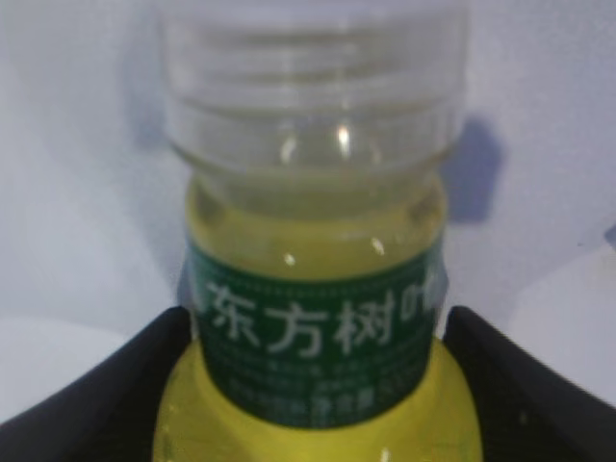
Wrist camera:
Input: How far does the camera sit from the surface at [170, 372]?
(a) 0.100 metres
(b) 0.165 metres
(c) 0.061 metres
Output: a
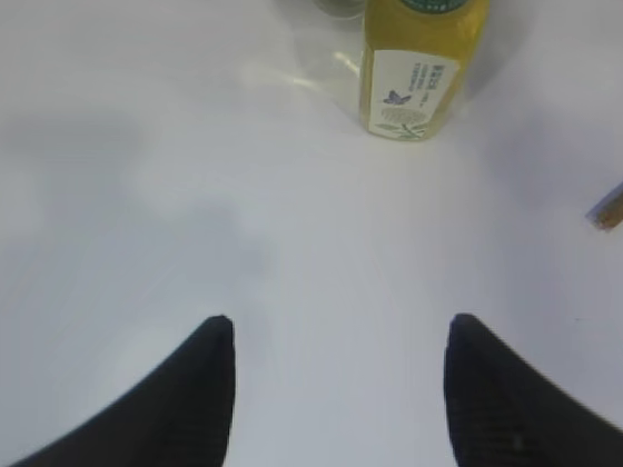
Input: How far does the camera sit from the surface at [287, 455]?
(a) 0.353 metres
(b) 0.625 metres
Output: a
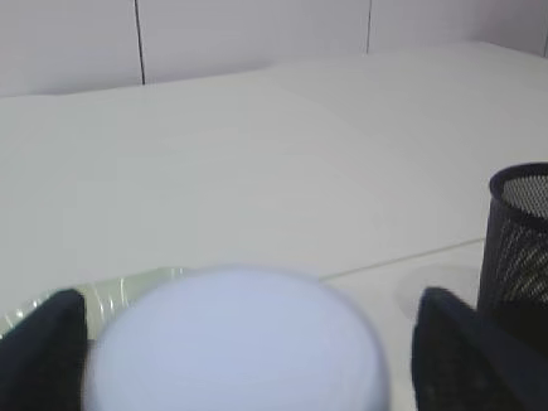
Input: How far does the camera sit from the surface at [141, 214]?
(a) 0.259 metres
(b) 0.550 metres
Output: b
